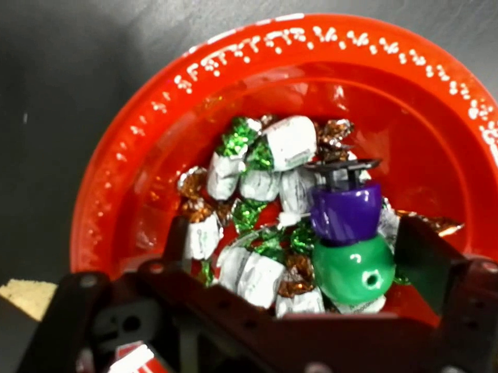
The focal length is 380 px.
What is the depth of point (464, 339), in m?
0.078
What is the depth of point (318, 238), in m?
0.165
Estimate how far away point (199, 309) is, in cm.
8.9
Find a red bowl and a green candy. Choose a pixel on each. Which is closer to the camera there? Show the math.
Red bowl: pixel (313, 65), depth ≈ 13.1 cm
Green candy: pixel (239, 138), depth ≈ 15.4 cm
Depths: 13.1 < 15.4
Answer: red bowl
